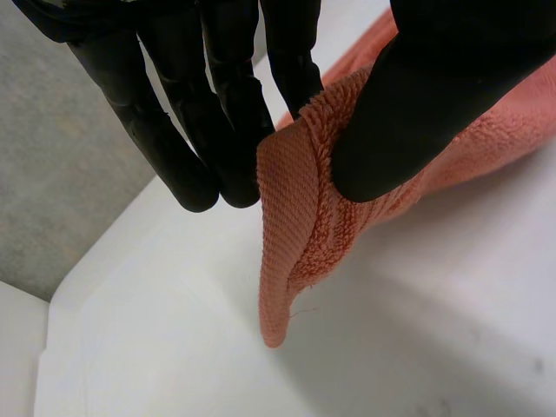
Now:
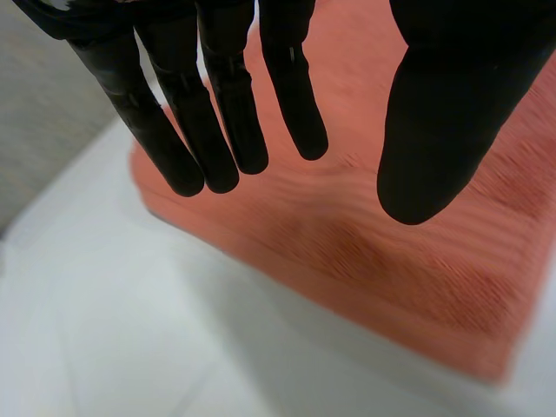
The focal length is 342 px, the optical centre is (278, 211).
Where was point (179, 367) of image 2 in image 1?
out of view
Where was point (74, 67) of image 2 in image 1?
[113, 131]
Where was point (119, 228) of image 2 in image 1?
[151, 318]
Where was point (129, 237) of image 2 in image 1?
[160, 333]
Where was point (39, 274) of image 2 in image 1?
[76, 357]
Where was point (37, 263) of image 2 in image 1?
[75, 342]
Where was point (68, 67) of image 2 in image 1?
[107, 132]
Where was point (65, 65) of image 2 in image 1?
[105, 131]
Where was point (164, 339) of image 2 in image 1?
out of view
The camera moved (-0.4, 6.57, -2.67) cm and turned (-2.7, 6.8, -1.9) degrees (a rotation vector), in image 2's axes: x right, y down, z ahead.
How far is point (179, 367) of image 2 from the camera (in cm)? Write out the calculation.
Same point in image 1: out of view, so can't triangulate
Estimated depth ≈ 20.6 cm
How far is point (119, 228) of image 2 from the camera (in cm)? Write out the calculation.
Same point in image 1: (151, 318)
Lens distortion: small
Corrected for the turn = (151, 318) rotated by (2.7, -6.8, 1.9) degrees = (101, 301)
Parallax in y = 301 - 228 = 73 px
Pixels from centre = 301 - 211 = 90 px
Depth = (focal length * move down - pixels from centre * move ahead) / parallax = (342 * 6.57 - 90 * (-2.67)) / 73 = (2246.94 - (-240.3)) / 73 = 2487.24 / 73 = 34.1 cm
